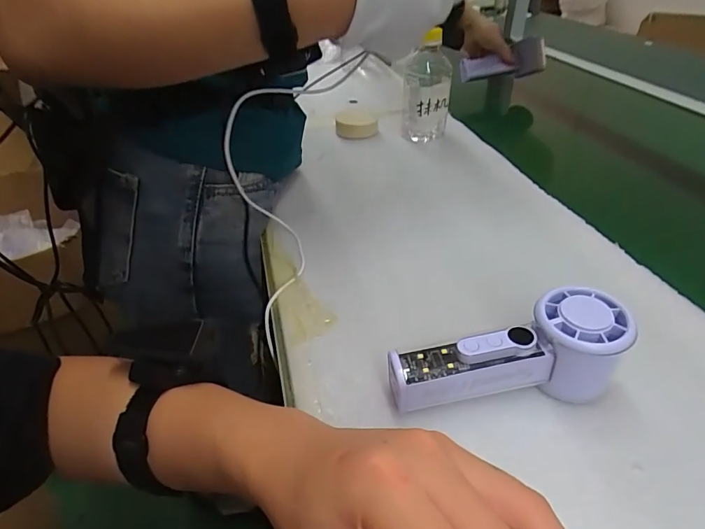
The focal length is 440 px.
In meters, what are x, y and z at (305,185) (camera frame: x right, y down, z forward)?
(-0.062, -0.103, 0.580)

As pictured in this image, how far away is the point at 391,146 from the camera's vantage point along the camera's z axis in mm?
657

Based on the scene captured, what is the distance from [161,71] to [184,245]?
170mm

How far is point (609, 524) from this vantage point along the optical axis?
0.773ft

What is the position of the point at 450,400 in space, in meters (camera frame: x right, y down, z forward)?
(0.064, 0.088, 0.285)

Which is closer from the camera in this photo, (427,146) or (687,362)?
(687,362)

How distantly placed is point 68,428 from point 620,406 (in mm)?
366

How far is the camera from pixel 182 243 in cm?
43.9

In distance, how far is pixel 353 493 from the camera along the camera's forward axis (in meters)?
0.17

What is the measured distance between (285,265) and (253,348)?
0.17m

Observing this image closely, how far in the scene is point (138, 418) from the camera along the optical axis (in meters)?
0.28

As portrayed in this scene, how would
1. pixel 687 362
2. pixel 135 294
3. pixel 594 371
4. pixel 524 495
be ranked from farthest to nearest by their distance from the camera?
pixel 135 294 → pixel 687 362 → pixel 594 371 → pixel 524 495

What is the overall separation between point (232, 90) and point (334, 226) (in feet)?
0.78

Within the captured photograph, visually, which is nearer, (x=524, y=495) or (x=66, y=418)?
(x=524, y=495)

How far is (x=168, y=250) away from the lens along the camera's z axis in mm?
439

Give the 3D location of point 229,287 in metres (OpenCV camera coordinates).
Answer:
(-0.133, 0.025, 0.476)

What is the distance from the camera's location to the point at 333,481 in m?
0.18

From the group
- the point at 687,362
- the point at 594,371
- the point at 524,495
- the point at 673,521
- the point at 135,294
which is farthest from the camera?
the point at 135,294

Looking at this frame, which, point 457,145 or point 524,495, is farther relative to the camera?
point 457,145

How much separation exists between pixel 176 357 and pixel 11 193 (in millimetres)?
1607

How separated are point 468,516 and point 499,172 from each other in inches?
19.70

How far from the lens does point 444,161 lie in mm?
642

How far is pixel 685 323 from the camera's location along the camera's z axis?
350mm
